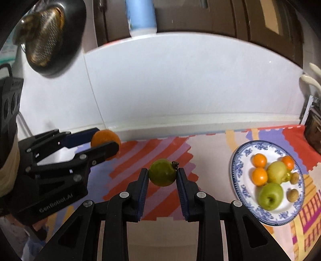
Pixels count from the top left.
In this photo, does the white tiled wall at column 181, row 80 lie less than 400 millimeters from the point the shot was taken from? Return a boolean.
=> true
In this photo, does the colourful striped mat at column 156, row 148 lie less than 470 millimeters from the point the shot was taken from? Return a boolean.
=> true
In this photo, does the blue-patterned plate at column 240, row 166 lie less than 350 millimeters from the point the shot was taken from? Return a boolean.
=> true
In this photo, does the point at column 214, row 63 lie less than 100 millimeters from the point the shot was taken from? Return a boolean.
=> false
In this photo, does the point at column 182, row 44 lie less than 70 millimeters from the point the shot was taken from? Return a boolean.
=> false
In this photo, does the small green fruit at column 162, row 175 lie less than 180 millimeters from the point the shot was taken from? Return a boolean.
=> true
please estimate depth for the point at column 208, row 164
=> 238 millimeters
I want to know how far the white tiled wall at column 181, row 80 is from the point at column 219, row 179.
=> 209 millimeters
